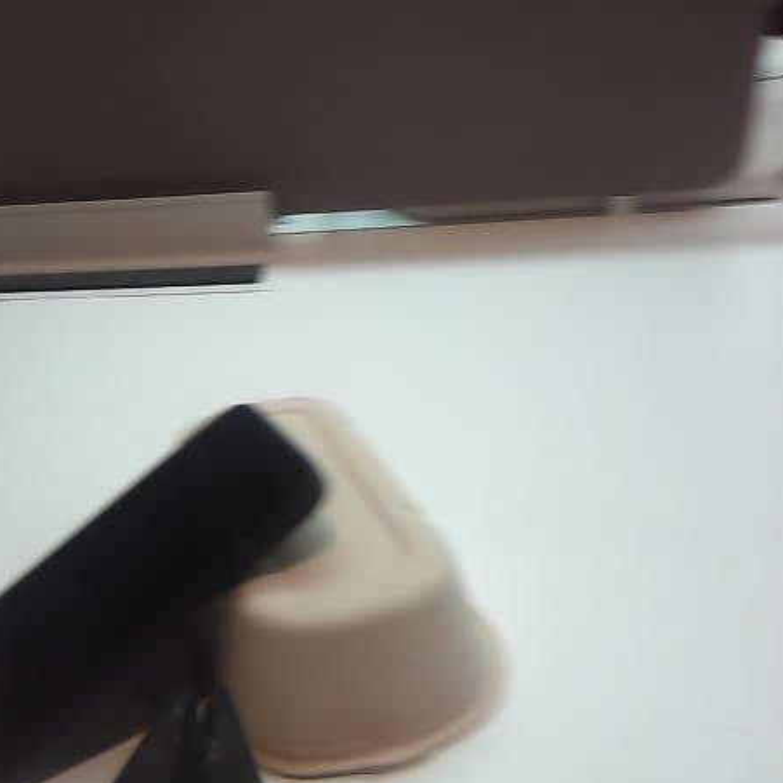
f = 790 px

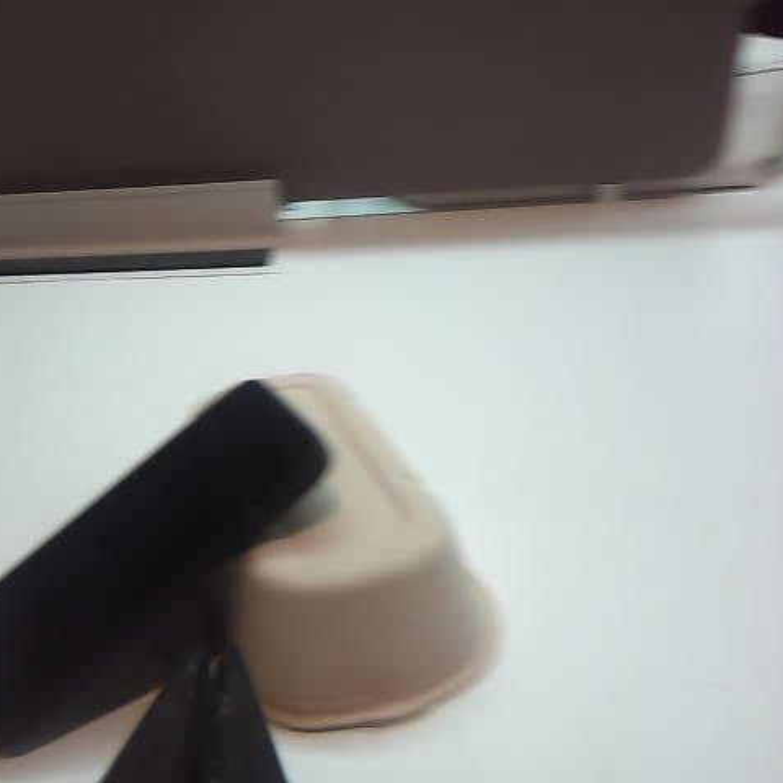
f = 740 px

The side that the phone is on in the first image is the left.
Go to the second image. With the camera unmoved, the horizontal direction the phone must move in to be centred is right.
